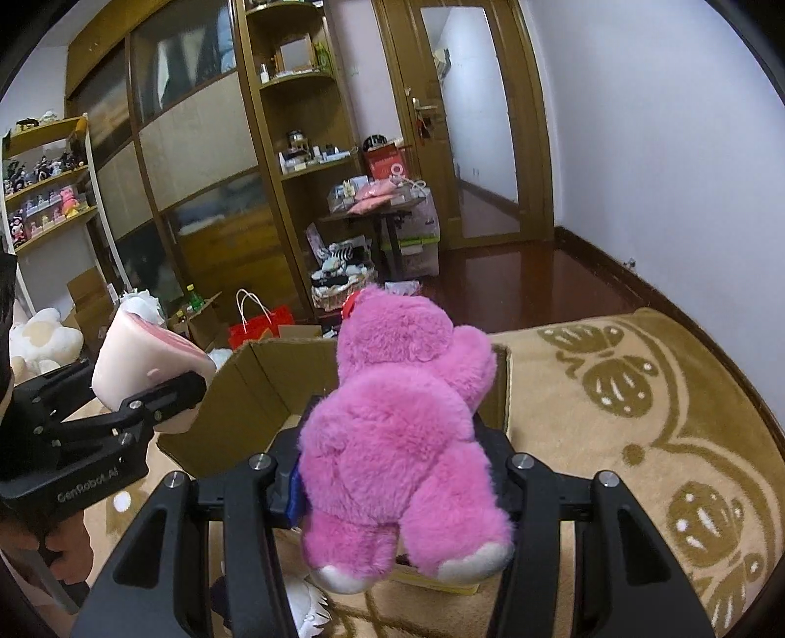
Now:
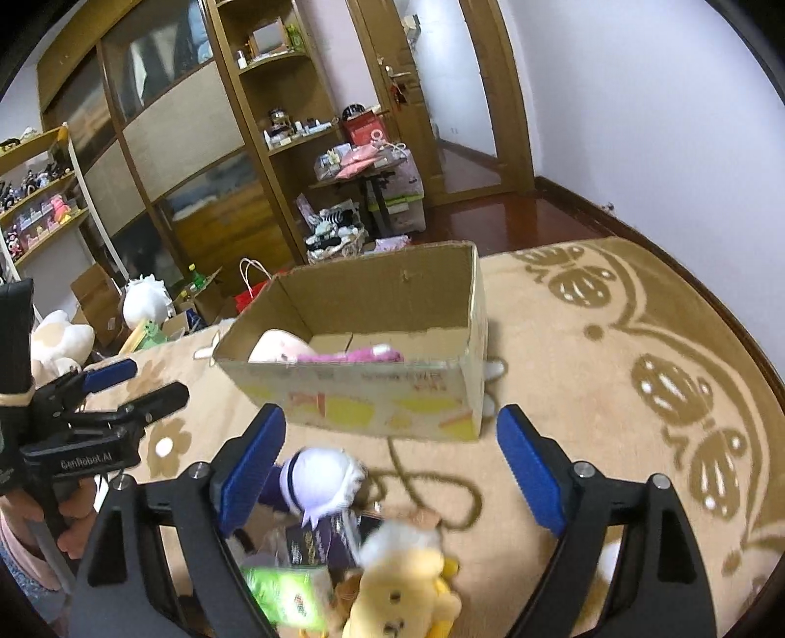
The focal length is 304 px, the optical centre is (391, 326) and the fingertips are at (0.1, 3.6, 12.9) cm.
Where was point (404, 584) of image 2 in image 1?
out of view
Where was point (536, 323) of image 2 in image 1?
[566, 440]
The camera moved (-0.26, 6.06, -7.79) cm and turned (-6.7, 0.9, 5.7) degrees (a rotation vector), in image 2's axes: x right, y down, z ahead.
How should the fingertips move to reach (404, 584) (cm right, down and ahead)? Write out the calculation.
Match in image 1: out of view, so can't triangulate
Depth ≈ 13.2 cm
Right of the camera ≈ 0.8 cm
Down from the camera ≈ 15.4 cm
Offset = (right, down, depth) - fingertips = (0.8, 15.4, 13.2) - (0.1, 3.6, 12.9) = (0.7, 11.8, 0.3) cm
Would the fingertips close on that exact spot? no
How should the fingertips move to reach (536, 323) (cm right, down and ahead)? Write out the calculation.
Match in image 1: (566, 440)
Lens distortion: too large to triangulate
Depth ≈ 31.3 cm
Right of the camera ≈ 16.2 cm
Down from the camera ≈ -0.3 cm
Offset = (right, down, depth) - fingertips = (16.2, -0.3, 31.3) - (0.1, 3.6, 12.9) = (16.1, -3.9, 18.4) cm
Would the fingertips close on that exact spot? no
